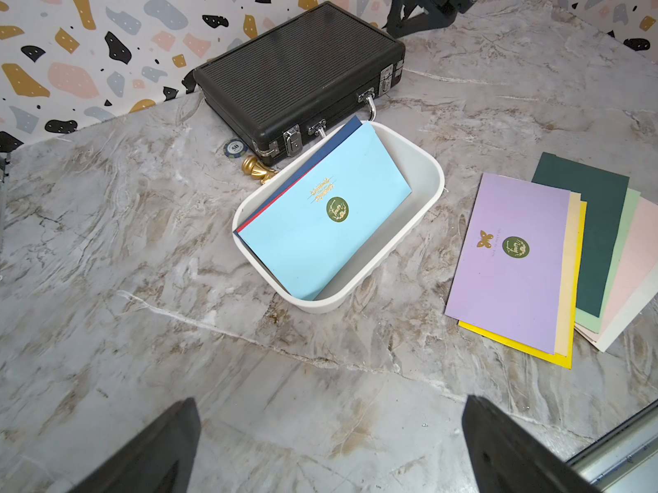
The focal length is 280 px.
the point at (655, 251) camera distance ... 34.0 centimeters
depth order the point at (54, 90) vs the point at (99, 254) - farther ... the point at (54, 90)
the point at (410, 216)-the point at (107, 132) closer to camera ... the point at (410, 216)
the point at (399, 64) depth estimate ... 47.5 centimeters
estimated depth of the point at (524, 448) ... 6.6 centimeters
